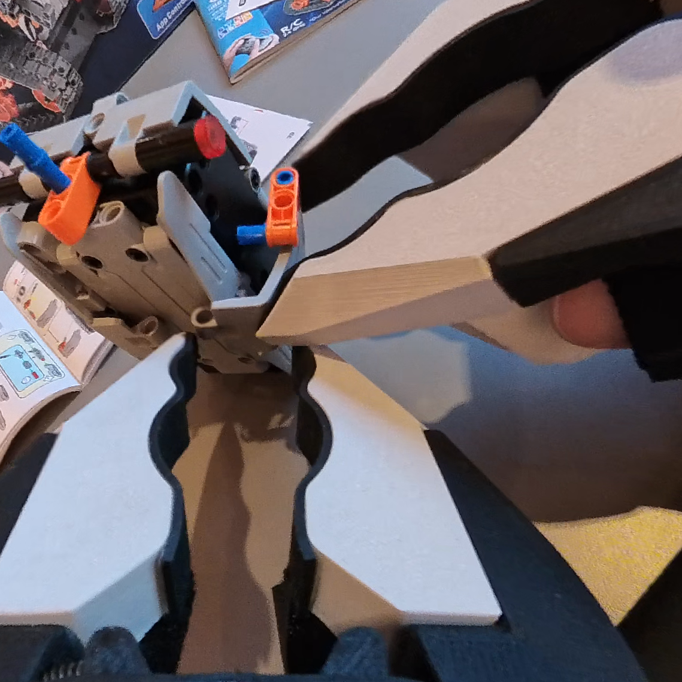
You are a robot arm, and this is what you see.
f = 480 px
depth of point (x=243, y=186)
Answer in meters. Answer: 0.134 meters.
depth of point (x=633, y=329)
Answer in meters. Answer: 0.090 meters.
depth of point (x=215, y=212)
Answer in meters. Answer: 0.124 meters.
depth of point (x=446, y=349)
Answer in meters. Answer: 0.187 meters.
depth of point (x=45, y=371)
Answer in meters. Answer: 0.229 meters.
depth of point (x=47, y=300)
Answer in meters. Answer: 0.257 meters.
